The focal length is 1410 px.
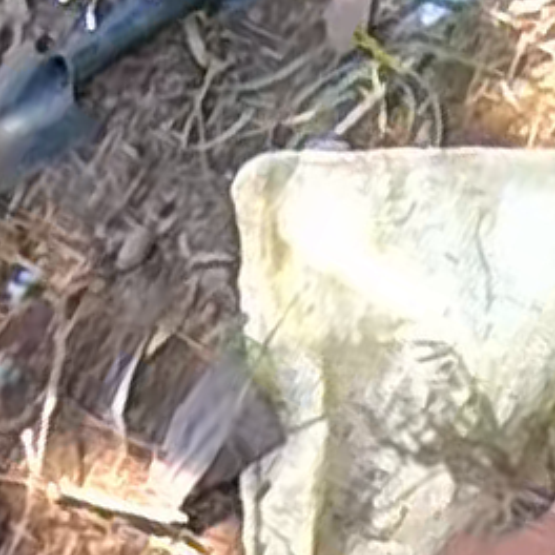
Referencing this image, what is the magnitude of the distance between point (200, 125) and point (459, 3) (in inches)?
6.27

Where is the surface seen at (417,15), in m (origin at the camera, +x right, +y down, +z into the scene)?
(0.078, -0.146, 0.790)

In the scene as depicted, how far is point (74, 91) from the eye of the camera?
2.647ft

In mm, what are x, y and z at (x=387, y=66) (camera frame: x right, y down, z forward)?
(61, -117, 785)

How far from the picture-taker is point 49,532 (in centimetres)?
74.6

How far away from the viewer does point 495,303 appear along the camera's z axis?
2.390 feet

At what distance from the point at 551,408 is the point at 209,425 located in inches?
6.88

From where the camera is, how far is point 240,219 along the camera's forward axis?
29.82 inches

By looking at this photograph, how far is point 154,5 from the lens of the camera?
0.799 m

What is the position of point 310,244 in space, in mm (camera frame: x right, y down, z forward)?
(18, -17, 752)

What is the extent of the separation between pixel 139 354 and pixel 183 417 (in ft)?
0.163

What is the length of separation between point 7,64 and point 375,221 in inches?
8.99

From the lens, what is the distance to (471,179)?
2.460 ft

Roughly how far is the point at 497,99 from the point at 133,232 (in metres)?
0.214

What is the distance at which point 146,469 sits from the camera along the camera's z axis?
0.753 meters

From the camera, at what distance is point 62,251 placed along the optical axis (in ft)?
2.613

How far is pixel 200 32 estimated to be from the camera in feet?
2.661

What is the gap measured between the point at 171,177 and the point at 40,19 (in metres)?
0.122
